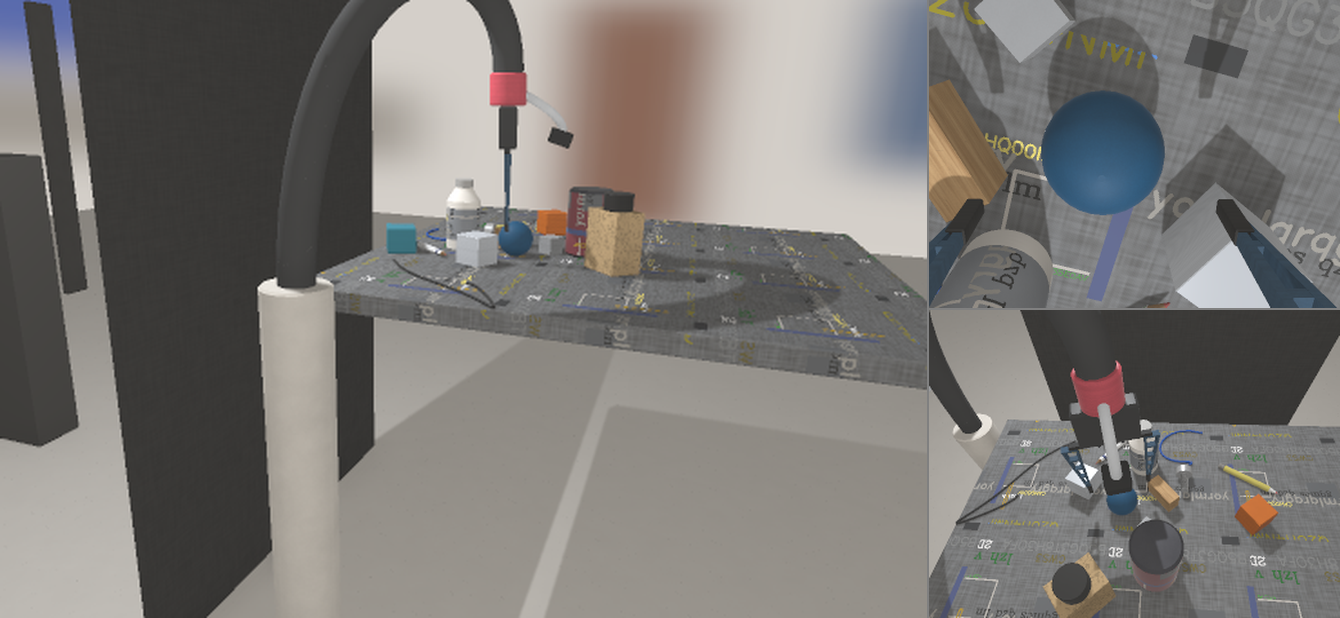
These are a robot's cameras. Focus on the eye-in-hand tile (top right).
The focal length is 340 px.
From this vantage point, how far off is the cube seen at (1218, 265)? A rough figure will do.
It's 16 cm away.

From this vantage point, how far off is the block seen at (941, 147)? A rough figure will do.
It's 15 cm away.

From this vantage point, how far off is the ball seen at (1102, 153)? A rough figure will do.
It's 13 cm away.

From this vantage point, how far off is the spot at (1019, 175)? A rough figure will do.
It's 19 cm away.

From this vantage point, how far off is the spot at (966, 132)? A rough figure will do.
It's 16 cm away.

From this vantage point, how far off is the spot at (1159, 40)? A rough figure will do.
It's 17 cm away.

